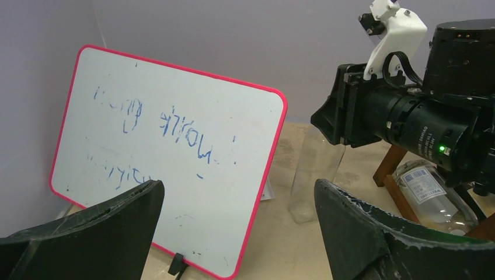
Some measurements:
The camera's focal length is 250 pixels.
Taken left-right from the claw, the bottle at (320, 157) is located 11.6 centimetres to the right.
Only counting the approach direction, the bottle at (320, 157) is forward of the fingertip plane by 16.4 centimetres.
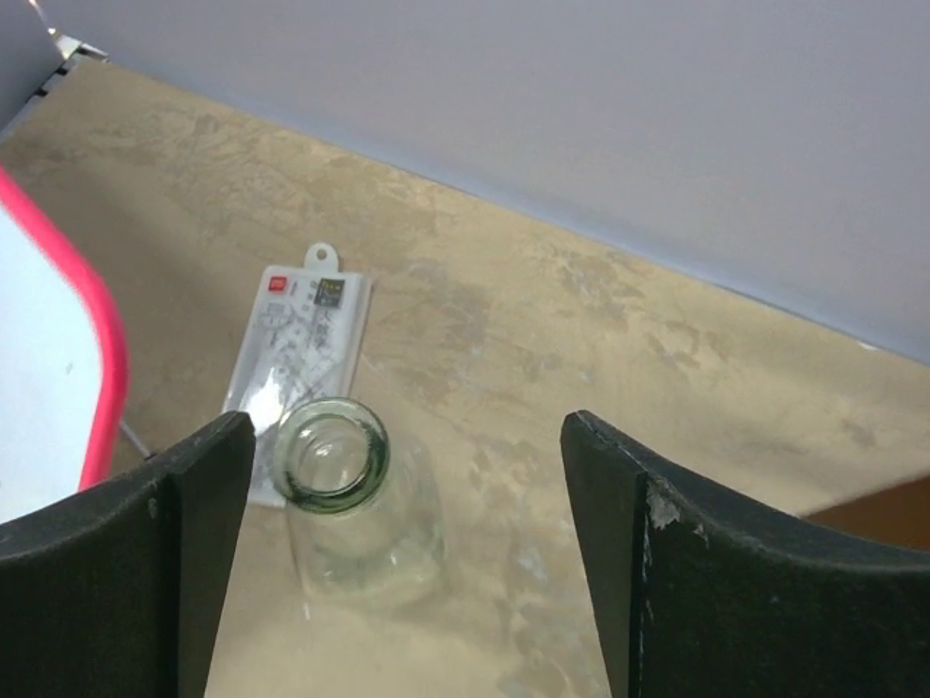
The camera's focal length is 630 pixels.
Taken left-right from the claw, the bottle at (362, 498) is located 1.1 centimetres to the left.
